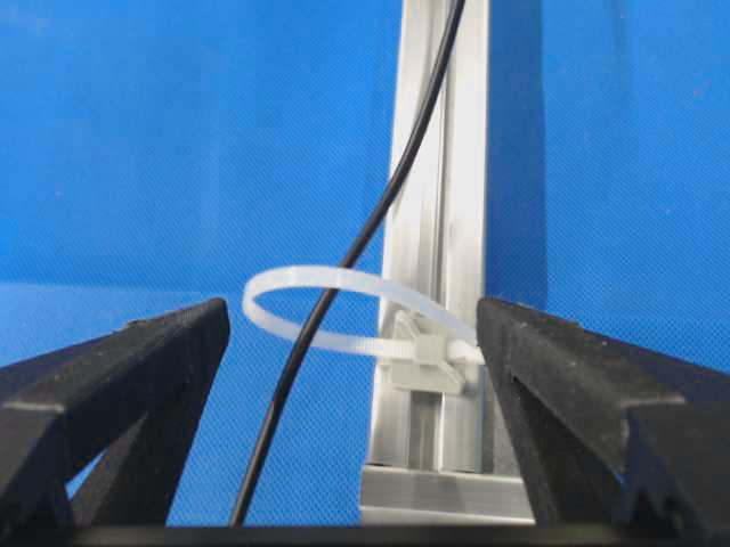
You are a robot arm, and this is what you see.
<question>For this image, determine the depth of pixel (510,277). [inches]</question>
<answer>9.4 inches.</answer>
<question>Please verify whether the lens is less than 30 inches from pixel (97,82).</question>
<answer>Yes.</answer>
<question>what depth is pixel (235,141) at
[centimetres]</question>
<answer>26.7 centimetres.</answer>
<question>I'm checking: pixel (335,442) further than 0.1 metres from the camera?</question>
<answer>Yes.</answer>
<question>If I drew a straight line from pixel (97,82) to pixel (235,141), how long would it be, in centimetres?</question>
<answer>6.2 centimetres.</answer>
